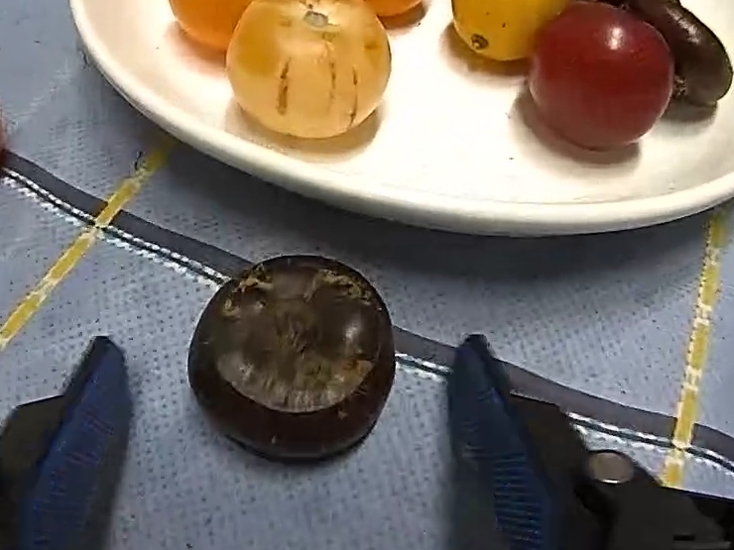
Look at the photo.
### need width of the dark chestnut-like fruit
Best guess: 0.041 m.

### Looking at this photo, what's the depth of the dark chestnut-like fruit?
About 0.113 m from the camera.

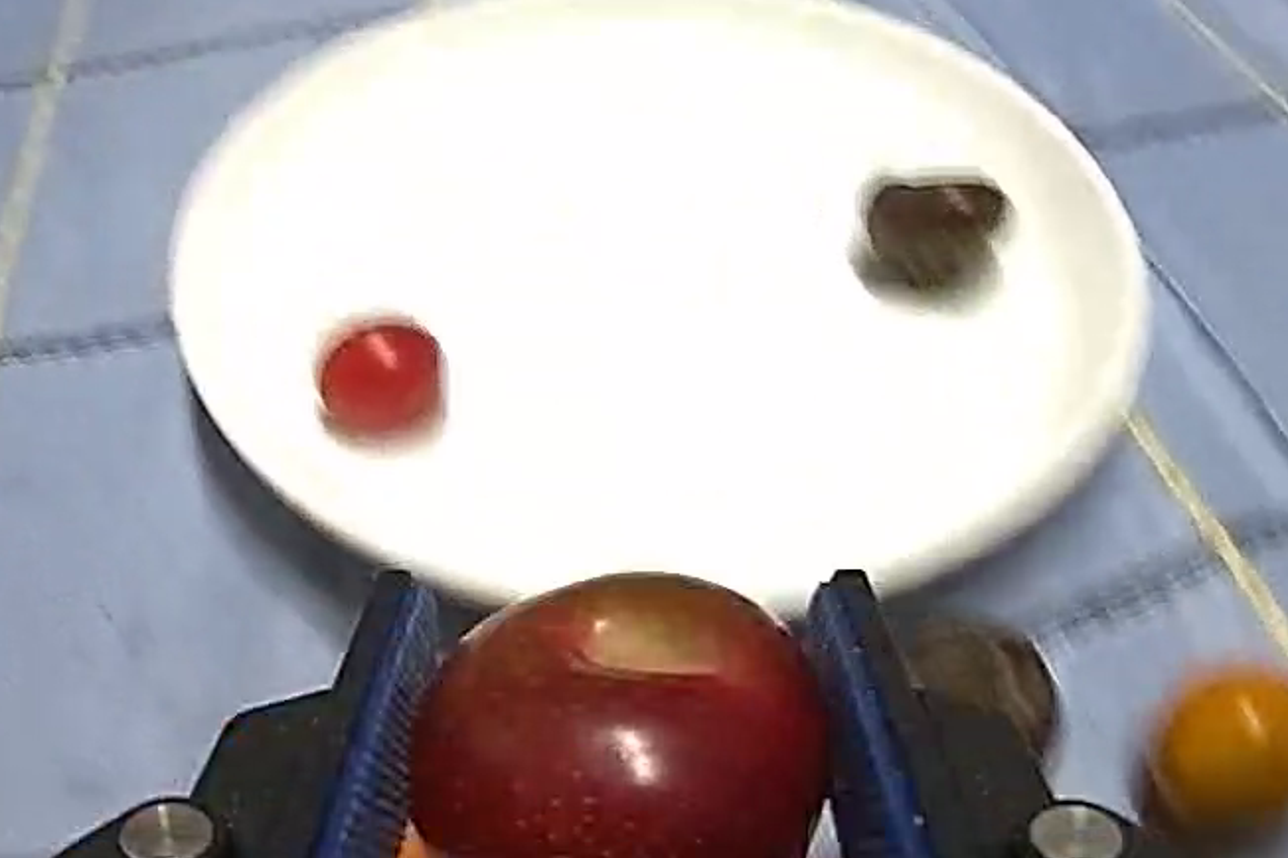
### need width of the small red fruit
Best guess: 0.030 m.

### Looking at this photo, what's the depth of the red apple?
About 0.092 m from the camera.

